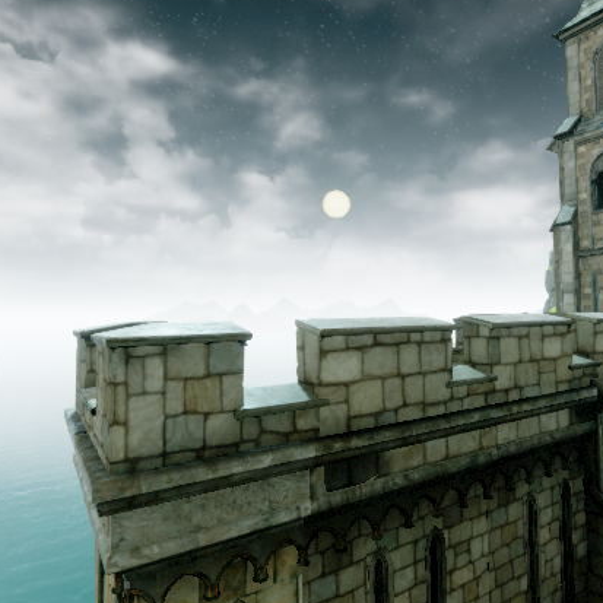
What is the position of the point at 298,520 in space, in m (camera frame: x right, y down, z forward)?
(0.00, 2.45, 5.32)

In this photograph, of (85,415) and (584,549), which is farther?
(584,549)

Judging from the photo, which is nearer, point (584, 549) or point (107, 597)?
point (107, 597)

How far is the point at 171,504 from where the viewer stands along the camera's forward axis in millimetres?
4667

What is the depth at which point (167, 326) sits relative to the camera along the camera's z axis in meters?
5.08

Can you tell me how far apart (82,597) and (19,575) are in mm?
7873

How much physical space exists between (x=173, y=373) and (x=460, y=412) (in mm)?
3894

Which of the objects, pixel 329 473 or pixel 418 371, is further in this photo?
pixel 418 371

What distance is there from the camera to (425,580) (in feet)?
20.8

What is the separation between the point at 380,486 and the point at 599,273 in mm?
21970

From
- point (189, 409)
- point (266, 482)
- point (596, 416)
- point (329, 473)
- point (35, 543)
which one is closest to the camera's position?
point (189, 409)

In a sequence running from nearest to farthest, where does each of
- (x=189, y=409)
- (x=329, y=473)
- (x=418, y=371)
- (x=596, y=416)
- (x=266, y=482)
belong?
1. (x=189, y=409)
2. (x=266, y=482)
3. (x=329, y=473)
4. (x=418, y=371)
5. (x=596, y=416)

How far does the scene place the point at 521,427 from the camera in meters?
7.07

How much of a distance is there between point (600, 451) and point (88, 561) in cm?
6671

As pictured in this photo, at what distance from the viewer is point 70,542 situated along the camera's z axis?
2461 inches

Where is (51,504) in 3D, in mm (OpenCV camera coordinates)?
(-35648, 29615, 74460)

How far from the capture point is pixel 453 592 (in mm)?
6585

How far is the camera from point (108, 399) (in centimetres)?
459

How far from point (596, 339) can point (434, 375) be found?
4277mm

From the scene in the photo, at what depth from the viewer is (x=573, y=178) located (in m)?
23.2

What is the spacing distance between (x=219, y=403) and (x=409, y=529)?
3347 millimetres

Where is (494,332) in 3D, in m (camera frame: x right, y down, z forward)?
(2.98, 0.48, 6.85)

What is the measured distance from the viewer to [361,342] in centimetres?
569
